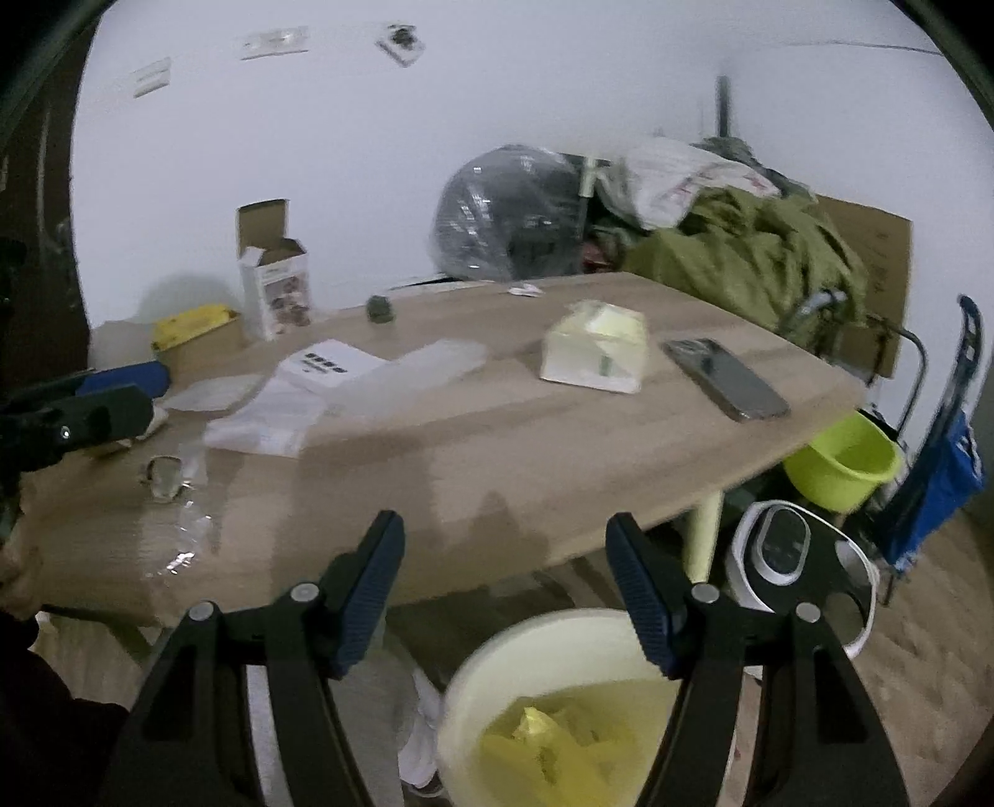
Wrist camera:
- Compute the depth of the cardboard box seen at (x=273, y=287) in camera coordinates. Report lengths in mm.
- approximately 472 millimeters
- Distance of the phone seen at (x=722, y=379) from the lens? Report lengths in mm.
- approximately 332 millimeters
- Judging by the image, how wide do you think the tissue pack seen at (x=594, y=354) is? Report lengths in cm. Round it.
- approximately 10 centimeters
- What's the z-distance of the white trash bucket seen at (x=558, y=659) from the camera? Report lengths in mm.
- approximately 308 millimeters
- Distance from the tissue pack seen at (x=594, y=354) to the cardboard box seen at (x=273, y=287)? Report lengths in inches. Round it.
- approximately 19 inches
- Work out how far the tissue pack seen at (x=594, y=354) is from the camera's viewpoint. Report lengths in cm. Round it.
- approximately 33 centimeters
